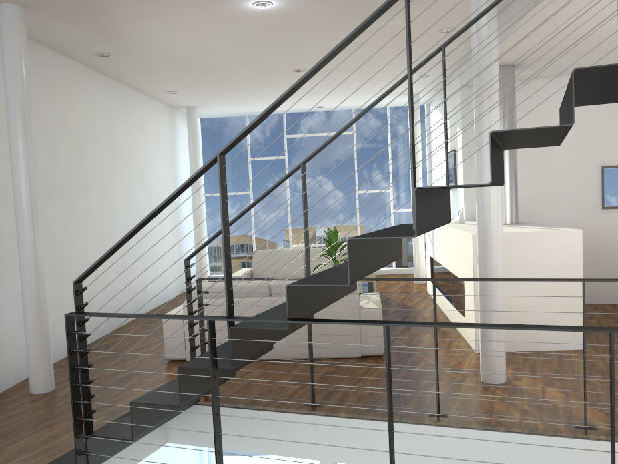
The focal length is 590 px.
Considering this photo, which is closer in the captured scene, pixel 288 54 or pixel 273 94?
pixel 288 54

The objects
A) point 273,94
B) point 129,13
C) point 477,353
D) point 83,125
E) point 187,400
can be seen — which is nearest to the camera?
point 187,400

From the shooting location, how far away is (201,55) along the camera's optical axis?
5044 millimetres

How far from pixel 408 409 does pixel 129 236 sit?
1722mm

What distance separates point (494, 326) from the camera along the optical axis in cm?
187

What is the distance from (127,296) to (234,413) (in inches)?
116

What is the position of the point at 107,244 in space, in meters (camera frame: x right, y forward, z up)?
(-1.87, 5.51, -0.12)

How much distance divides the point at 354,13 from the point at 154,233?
3.72 meters

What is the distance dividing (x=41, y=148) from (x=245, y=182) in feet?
14.5

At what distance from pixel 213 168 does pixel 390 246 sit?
6.38 meters

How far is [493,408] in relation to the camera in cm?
309

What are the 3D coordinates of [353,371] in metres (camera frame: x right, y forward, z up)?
(0.29, 3.87, -0.92)

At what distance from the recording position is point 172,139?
763 centimetres

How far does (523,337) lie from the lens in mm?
4159

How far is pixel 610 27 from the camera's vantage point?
400 cm

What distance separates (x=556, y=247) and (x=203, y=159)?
19.1 feet

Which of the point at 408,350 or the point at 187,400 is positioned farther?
the point at 408,350

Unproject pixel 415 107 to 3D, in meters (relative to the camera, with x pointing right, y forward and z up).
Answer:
(1.33, 7.44, 1.55)

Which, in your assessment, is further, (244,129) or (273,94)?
(273,94)

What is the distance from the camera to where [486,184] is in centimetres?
191

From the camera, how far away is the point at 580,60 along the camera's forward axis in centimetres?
501

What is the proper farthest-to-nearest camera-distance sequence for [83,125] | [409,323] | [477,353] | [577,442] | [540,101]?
[540,101] > [83,125] > [477,353] > [577,442] > [409,323]

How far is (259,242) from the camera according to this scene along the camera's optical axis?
28.8ft
